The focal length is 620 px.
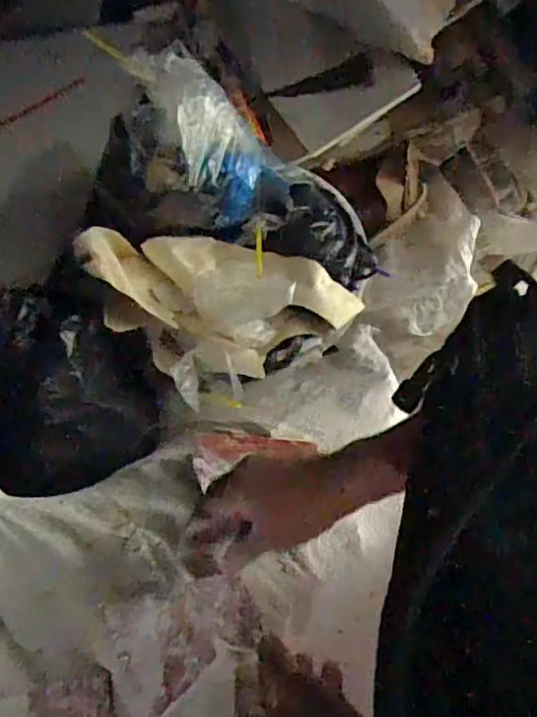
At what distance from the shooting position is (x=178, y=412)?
2.533 feet

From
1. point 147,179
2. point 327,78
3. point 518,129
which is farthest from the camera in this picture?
point 518,129

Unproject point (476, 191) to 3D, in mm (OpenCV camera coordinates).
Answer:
(438, -352, 1322)

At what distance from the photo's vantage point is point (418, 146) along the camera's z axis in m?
1.25

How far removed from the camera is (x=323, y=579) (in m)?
0.57

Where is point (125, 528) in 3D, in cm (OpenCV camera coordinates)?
(-13.4, 15.8, 57.4)

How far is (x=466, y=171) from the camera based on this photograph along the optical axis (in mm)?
1302

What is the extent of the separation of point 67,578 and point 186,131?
1.820ft

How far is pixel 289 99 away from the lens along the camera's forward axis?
104.5 centimetres

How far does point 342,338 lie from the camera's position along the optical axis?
0.83 m

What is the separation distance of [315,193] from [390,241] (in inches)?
15.73

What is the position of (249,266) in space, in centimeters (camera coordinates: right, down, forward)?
(-2.5, -12.1, 80.9)

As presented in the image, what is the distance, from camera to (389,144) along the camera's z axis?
3.760 ft

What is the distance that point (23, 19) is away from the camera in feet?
2.69

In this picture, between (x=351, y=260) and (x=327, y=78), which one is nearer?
(x=351, y=260)

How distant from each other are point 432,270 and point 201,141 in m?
0.62

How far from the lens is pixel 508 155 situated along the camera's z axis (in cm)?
128.6

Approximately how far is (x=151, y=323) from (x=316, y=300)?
0.22m

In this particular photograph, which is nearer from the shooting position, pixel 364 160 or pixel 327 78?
pixel 327 78

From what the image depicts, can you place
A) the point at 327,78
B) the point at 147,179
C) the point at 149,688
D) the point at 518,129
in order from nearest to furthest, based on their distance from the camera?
the point at 149,688
the point at 147,179
the point at 327,78
the point at 518,129

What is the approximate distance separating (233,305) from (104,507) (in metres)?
0.30

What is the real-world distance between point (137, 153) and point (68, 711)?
63.4cm

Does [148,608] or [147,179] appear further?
[147,179]
